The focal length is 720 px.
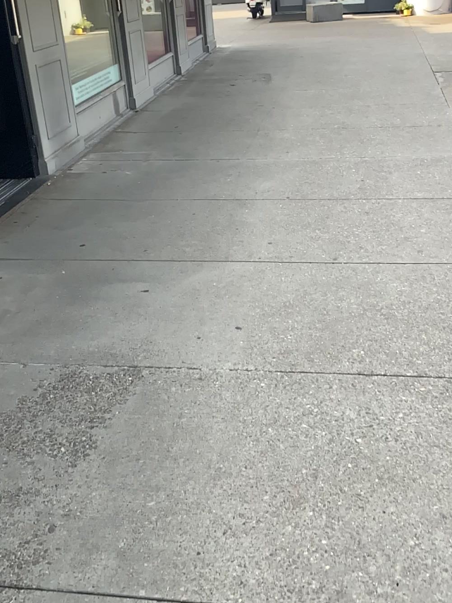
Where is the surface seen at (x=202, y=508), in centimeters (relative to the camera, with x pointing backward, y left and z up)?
(-217, 7, -61)

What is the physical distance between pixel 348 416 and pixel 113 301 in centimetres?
146

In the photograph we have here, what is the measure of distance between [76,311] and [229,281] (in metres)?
0.77

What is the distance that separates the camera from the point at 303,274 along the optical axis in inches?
144

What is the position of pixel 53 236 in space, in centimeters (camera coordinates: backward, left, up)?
(-444, 106, 40)

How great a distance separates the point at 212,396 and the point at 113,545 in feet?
2.56

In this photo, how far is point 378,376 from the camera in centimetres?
274

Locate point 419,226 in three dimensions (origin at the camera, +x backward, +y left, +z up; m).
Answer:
(-4.15, -1.13, 0.43)

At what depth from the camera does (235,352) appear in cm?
300

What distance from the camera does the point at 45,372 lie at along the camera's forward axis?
9.70ft

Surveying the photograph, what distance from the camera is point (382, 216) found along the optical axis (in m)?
4.35

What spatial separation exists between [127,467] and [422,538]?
937 millimetres

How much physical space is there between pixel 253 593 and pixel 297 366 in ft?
3.71

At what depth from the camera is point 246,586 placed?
188 cm

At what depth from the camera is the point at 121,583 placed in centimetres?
193

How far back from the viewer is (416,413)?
2498mm

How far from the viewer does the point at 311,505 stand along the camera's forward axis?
2139mm
